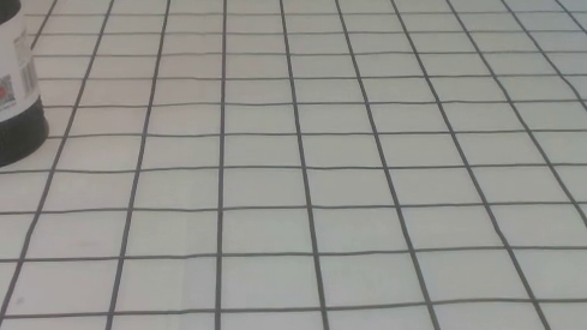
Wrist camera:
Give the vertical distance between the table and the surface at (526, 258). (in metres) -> Measured up from the table, the surface at (526, 258) is at 0.000 m.
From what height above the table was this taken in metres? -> The lens's height over the table is 0.224 m.
